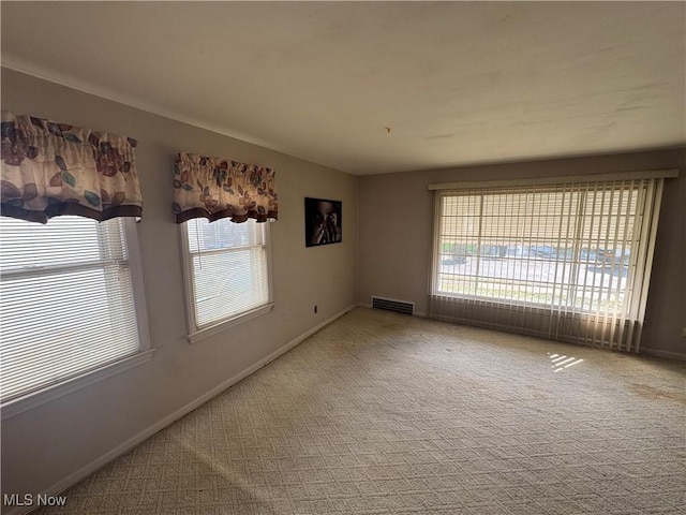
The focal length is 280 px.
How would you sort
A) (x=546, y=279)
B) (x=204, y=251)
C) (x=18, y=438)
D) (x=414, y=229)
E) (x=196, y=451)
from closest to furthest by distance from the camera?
(x=18, y=438), (x=196, y=451), (x=204, y=251), (x=546, y=279), (x=414, y=229)

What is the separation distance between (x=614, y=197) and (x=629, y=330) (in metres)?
1.50

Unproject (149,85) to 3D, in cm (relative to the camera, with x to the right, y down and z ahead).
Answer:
(-108, -96, 156)

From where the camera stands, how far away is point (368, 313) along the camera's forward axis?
4504 millimetres

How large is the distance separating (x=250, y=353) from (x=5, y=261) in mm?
1839

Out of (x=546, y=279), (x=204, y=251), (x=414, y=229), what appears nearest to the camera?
(x=204, y=251)

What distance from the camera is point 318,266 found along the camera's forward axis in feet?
12.3

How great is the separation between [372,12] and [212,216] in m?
1.71

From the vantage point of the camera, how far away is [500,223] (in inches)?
145

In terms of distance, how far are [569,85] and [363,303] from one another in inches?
152

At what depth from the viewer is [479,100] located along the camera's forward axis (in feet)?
5.68

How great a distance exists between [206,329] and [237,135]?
1.68m

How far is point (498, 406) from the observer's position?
231 centimetres

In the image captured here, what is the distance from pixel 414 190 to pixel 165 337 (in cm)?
358

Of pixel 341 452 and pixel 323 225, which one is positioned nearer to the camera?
pixel 341 452

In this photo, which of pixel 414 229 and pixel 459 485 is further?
pixel 414 229

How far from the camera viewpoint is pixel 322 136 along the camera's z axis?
8.12 feet

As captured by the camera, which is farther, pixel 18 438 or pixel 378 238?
pixel 378 238

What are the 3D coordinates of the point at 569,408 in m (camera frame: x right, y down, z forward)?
(1.85, 1.23, 2.27)

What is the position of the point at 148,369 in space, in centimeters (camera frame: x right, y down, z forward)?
(-136, 78, 194)

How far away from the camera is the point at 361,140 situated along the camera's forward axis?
2.57 metres

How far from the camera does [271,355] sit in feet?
9.95

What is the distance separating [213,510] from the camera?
1.48m
